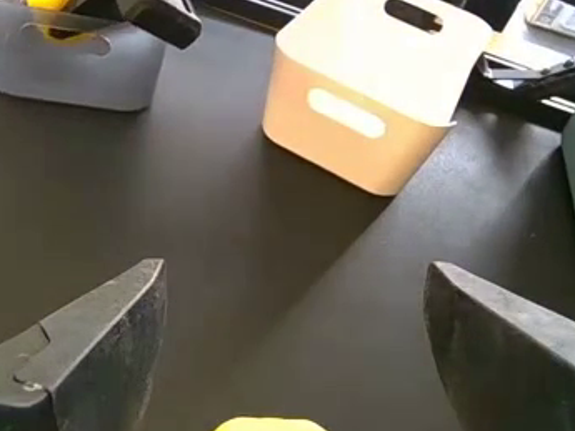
Q: Left/right offset of the white basket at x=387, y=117 with respect to the end effector? I need it in cm. Use signs: + is right.
A: 9.0
Q: How much does the wrist need to advance for the fingertips to be even with the white basket? I need it in cm.
A: 25.5
